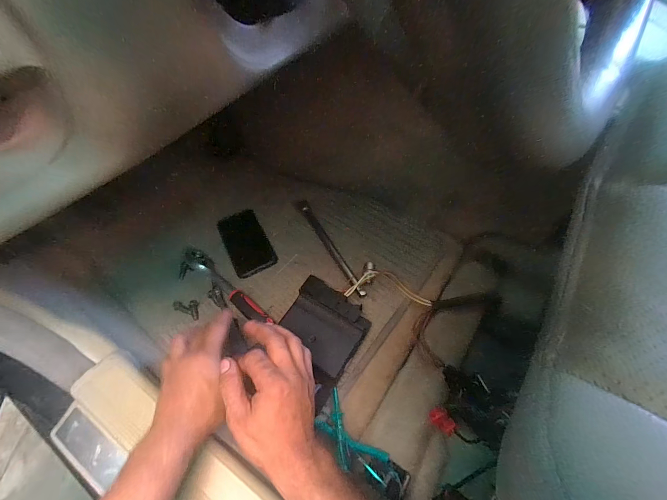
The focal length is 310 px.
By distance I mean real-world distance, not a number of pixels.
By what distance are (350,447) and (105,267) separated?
0.522 meters

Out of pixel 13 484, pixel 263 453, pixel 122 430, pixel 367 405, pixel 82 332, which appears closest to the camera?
pixel 263 453

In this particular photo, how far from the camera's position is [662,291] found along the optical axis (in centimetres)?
30.6

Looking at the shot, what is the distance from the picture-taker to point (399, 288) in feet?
1.826

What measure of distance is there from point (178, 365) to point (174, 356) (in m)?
0.022

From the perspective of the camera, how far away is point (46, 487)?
632mm

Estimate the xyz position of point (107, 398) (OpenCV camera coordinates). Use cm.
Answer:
(-27.1, 17.8, 37.6)

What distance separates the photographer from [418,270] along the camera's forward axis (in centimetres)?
56.7

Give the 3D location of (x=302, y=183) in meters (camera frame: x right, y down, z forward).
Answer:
(-0.063, -0.139, 0.650)

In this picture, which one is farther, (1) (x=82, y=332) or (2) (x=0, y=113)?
(1) (x=82, y=332)

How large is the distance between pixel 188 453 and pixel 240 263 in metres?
0.348

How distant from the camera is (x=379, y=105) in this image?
584mm

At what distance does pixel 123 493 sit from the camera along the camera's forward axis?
259mm

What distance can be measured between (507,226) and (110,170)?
53.9 cm

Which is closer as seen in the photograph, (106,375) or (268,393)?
(268,393)

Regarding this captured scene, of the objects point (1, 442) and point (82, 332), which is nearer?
point (82, 332)

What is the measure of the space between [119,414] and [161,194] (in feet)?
1.297

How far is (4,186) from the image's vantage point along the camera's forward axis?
204 millimetres

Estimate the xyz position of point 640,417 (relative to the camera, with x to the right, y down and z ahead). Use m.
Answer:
(0.121, 0.066, 0.124)

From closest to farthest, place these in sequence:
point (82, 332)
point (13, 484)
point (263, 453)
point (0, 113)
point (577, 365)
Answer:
point (577, 365) < point (0, 113) < point (263, 453) < point (82, 332) < point (13, 484)

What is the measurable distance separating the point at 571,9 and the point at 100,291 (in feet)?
2.735

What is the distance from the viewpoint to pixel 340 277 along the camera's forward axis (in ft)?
1.898

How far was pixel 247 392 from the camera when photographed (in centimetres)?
31.4
